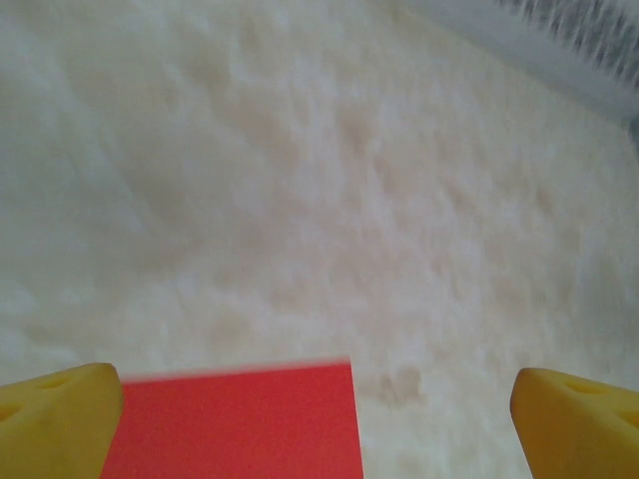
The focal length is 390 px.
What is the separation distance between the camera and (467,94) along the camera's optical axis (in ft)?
1.528

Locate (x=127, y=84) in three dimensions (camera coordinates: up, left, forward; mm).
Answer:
(104, 122, 256)

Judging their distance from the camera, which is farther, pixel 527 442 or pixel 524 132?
pixel 524 132

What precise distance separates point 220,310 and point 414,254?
0.177m

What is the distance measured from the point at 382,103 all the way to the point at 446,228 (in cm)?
13.5

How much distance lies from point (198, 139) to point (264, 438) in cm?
19.7

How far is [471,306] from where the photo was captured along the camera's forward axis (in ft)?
1.163

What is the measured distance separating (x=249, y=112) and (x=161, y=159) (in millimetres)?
81

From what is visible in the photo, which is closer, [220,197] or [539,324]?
[220,197]

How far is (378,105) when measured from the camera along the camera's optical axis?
37.7 cm

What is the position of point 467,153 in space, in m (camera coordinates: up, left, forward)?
(0.098, -0.169, 0.427)

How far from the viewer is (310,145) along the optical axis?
31.7cm

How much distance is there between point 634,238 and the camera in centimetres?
58.1

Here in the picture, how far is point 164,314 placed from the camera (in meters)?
0.224

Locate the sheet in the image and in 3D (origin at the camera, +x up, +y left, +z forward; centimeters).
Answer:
(231,425), at (-10.4, 4.7, 22.3)

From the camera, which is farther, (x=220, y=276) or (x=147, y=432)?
(x=220, y=276)

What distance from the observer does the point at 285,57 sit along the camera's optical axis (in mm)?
334

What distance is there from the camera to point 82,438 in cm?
8.0
